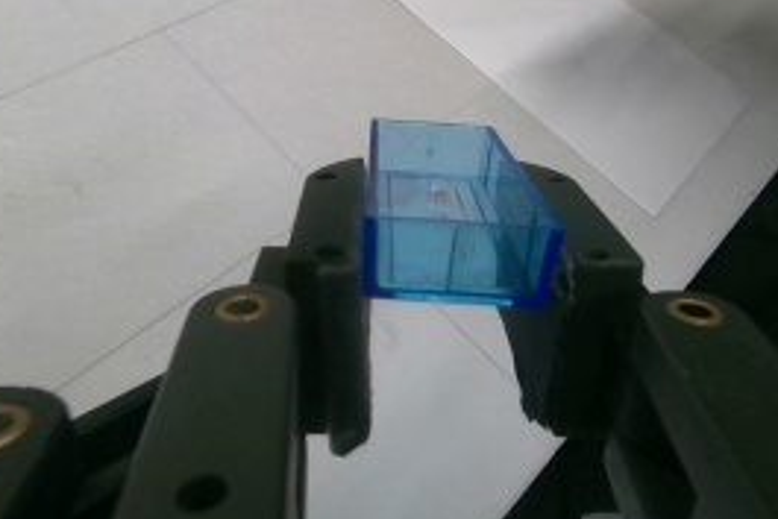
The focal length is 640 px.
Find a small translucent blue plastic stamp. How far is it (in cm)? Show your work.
Pixel: (462, 221)
Edges: (365, 206), (558, 221)
Span in pixels = √((558 − 365)² + (221 − 206)²) = 194 px
True span ≈ 2.9 cm
Distance from the camera = focal length × true span / span in pixels = 640 × 2.9 / 194 = 9.6 cm
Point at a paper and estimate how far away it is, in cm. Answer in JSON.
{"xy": [612, 83], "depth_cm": 28.2}
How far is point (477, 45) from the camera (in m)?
0.270
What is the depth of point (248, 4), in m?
0.248
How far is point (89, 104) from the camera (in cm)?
20.8
